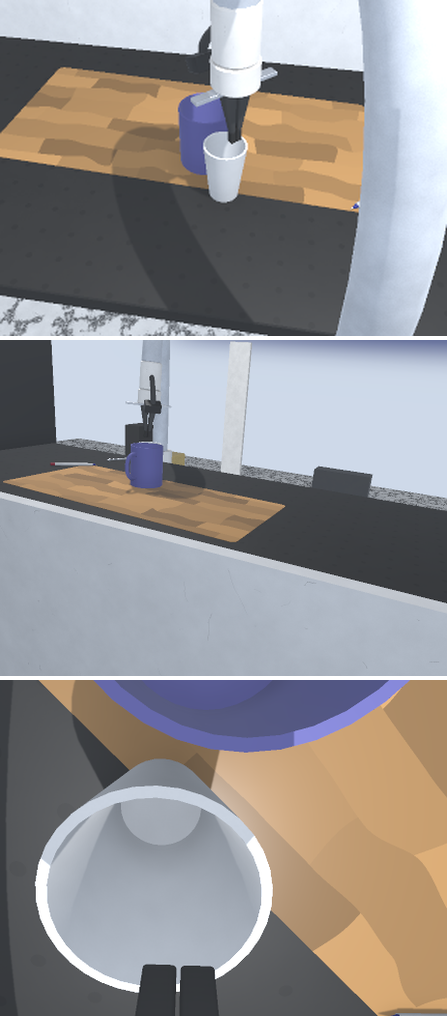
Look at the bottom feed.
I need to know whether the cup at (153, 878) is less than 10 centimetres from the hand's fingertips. Yep
